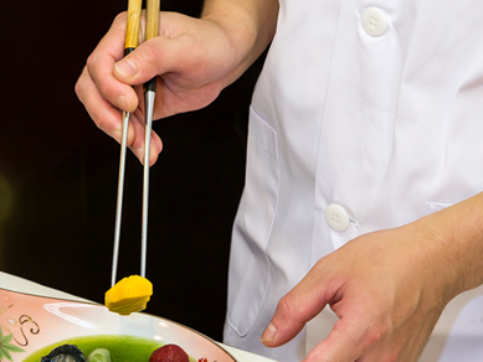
Less than 200 centimetres between the lens and the red pickled plum?
[1] Yes
[2] No
-> 1
In this picture, how far from the camera is the yellow garnish at <129, 295>?
[1] 159.9 centimetres
[2] 80.7 centimetres
[3] 317.0 centimetres
-> 2
point <255, 227> or point <140, 352> nearer to camera
[1] point <255, 227>
[2] point <140, 352>
-> 2
Need depth of point <395, 237> from the camera.
[1] 41.7 centimetres
[2] 81.6 centimetres
-> 2
How much distance lies between the red pickled plum at <169, 360> and the yellow garnish at <129, 295>, point to point?
[1] 5.3 centimetres
[2] 9.0 centimetres
[3] 15.1 centimetres
[4] 3.2 centimetres
-> 1
What's the camera's distance to point <427, 256>?
[1] 249.8 centimetres
[2] 81.0 centimetres
[3] 142.3 centimetres
[4] 438.5 centimetres
-> 2
